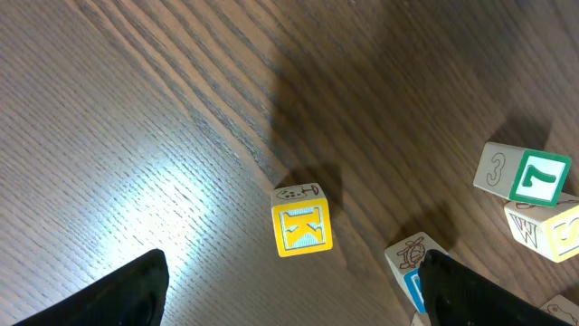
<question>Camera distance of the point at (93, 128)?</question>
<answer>Roughly 16.6 cm.</answer>
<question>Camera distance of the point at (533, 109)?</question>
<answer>Roughly 18.3 cm.</answer>
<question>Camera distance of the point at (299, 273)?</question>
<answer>Roughly 19.5 cm.</answer>
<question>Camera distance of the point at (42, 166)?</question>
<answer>Roughly 16.9 cm.</answer>
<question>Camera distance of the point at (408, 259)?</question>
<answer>Roughly 17.8 cm.</answer>
